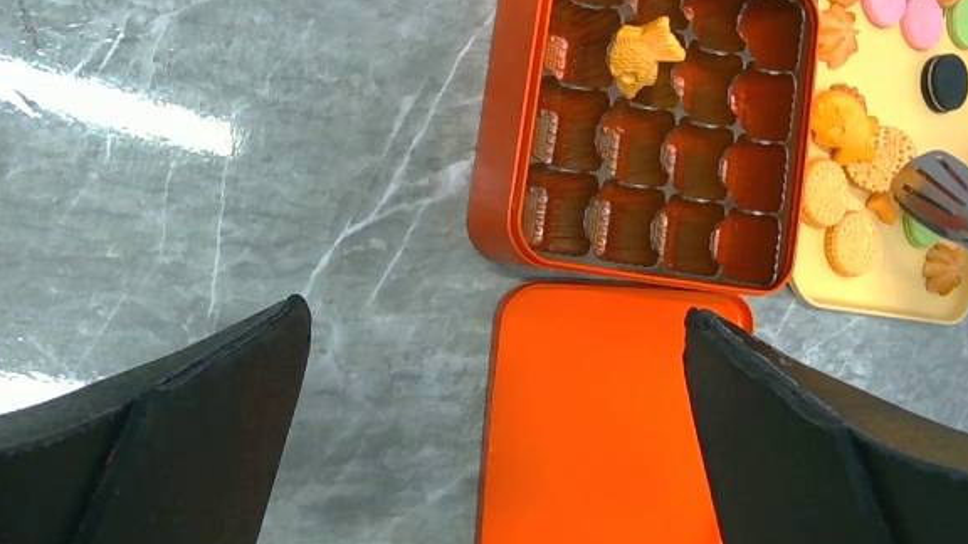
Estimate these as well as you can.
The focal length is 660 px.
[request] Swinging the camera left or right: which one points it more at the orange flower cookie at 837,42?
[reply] right
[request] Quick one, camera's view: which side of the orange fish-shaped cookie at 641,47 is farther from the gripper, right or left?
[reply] right
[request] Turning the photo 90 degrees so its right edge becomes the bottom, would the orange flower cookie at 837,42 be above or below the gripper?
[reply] below
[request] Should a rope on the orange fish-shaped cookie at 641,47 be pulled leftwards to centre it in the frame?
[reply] yes
